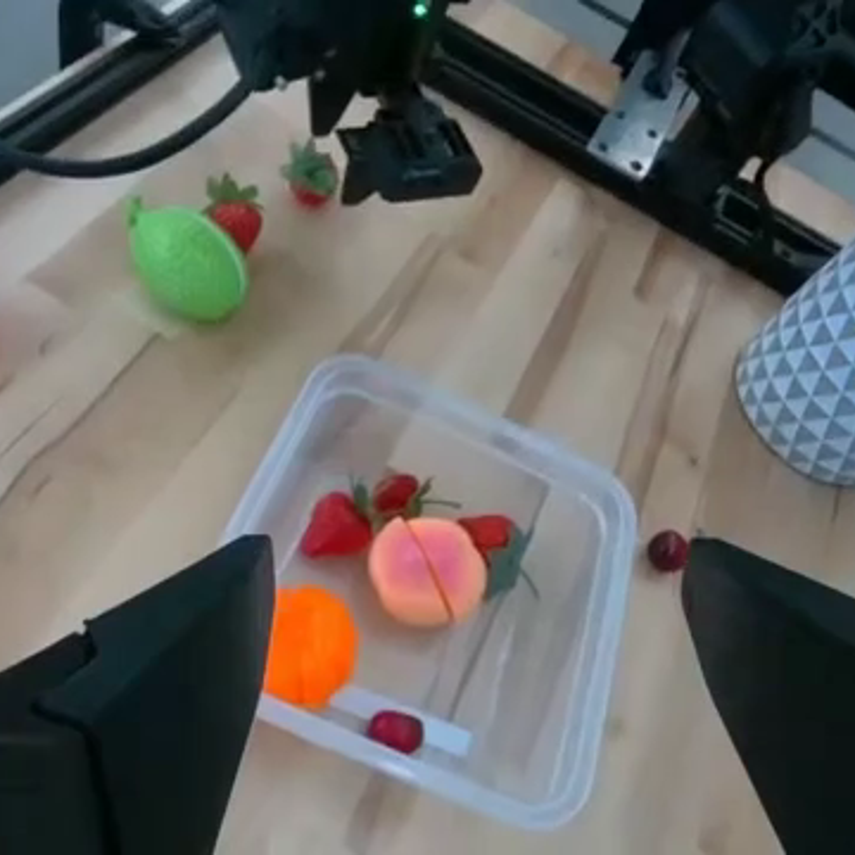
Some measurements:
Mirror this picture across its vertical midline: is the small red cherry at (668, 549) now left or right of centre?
left

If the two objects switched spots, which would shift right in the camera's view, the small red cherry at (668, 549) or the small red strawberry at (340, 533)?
the small red strawberry

